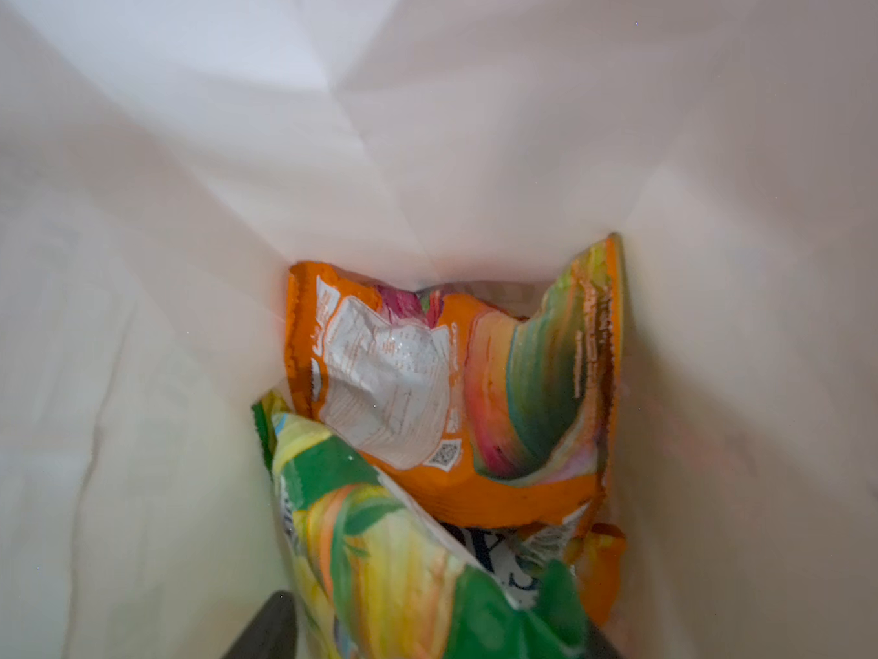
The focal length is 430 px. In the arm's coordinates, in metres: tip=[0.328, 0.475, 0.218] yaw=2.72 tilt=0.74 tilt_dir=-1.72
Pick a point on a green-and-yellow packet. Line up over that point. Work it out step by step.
Green-and-yellow packet: pixel (405, 584)
Spot straight below the gripper: (405, 613)
Gap right in the image ≈ 0.003 m
Gap up in the image ≈ 0.009 m
Image right, in the arm's axes = (cos(yaw), sin(yaw)) = (cos(2.72), sin(2.72)) = (-0.912, 0.409)
Image up, in the arm's axes = (-sin(yaw), cos(yaw)) = (-0.409, -0.912)
Move = gap right · image right + gap up · image up = 0.003 · (-0.912, 0.409) + 0.009 · (-0.409, -0.912) = (-0.006, -0.007) m
New position = tip + move = (0.328, 0.475) + (-0.006, -0.007) = (0.322, 0.468) m
Distance to move = √((-0.006)² + (-0.007)²) = 0.009 m
Lined up before the move (within 0.02 m)? 0.009 < 0.02, so yes
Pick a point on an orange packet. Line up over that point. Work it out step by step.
Orange packet: pixel (452, 397)
Spot straight below the gripper: (405, 613)
Gap right in the image ≈ 0.004 m
Gap up in the image ≈ 0.054 m
Image right, in the arm's axes = (cos(yaw), sin(yaw)) = (cos(2.72), sin(2.72)) = (-0.912, 0.409)
Image up, in the arm's axes = (-sin(yaw), cos(yaw)) = (-0.409, -0.912)
Move = gap right · image right + gap up · image up = 0.004 · (-0.912, 0.409) + 0.054 · (-0.409, -0.912) = (-0.026, -0.048) m
New position = tip + move = (0.328, 0.475) + (-0.026, -0.048) = (0.302, 0.427) m
Distance to move = √((-0.026)² + (-0.048)²) = 0.055 m
Lined up before the move (within 0.02 m)? 0.055 ≥ 0.02, so no
